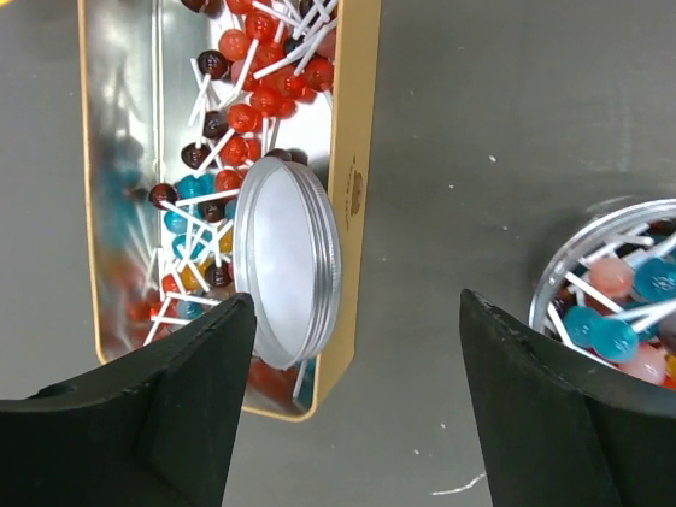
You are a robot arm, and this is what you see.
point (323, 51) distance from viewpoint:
19 centimeters
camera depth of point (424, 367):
23 centimeters
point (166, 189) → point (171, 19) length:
8 centimeters
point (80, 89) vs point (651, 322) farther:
point (80, 89)
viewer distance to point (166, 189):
24 centimeters
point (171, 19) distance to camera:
23 centimeters
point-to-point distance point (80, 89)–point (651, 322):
29 centimeters
